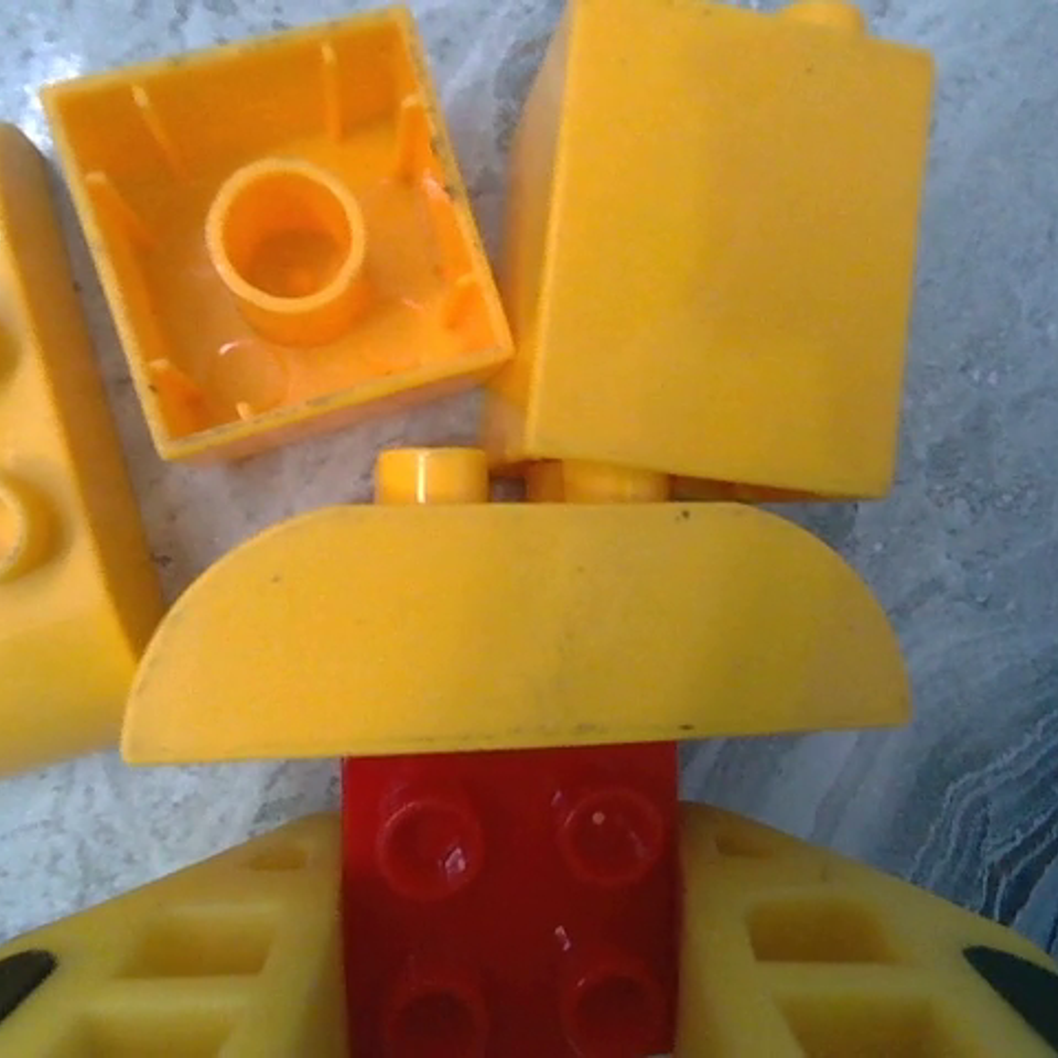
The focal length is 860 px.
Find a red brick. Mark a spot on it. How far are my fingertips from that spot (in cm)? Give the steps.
Where the fingertips would meet: pixel (506, 855), depth: about 9.3 cm
Red brick: pixel (512, 882), depth: about 7.3 cm
Forward = object depth - fingertip depth = 7.3 - 9.3 = -2.0 cm
Right of the fingertips: about 0.0 cm
Down from the fingertips: about -0.5 cm
Straight-line distance = sqrt(forward^2 + right^2 + down^2) = sqrt((-2.0)^2 + 0.0^2 + (-0.5)^2) = 2.1 cm
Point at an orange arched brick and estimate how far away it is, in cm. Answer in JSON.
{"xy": [516, 629], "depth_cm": 6.7}
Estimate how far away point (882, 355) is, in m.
0.07
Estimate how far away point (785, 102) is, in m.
0.07
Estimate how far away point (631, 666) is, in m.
0.07
